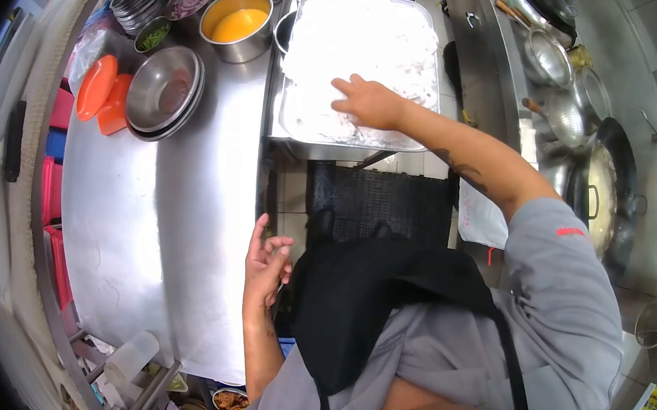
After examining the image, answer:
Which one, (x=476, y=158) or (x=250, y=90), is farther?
(x=250, y=90)

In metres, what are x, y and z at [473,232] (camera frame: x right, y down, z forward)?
(0.650, 0.127, 0.986)

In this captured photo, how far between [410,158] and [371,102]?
3.677ft

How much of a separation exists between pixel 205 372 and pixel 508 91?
4.574 ft

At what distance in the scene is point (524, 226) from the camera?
0.725 feet

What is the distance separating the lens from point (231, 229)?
1.747ft

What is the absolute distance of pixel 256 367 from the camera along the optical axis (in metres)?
0.355

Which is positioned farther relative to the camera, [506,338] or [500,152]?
[500,152]

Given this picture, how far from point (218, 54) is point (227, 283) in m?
0.563

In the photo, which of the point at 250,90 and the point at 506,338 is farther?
the point at 250,90

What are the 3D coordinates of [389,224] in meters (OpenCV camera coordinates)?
(0.342, 0.109, 1.380)

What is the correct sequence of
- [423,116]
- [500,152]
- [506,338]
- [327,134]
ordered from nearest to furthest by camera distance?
[506,338] < [500,152] < [423,116] < [327,134]

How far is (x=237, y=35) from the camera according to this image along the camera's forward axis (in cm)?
49.2

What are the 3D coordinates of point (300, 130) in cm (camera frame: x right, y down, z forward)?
(-6.2, -16.0, 52.2)

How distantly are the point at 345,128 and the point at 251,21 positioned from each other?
0.380 meters

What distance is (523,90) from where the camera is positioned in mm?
665

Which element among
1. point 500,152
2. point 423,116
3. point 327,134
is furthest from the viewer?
point 327,134

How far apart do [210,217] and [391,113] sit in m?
0.442

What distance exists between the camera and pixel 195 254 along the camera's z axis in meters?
0.529

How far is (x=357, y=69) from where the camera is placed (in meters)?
0.444

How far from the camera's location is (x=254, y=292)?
15.15 inches

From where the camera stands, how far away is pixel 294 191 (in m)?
1.384

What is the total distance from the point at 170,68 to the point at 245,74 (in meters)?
0.204
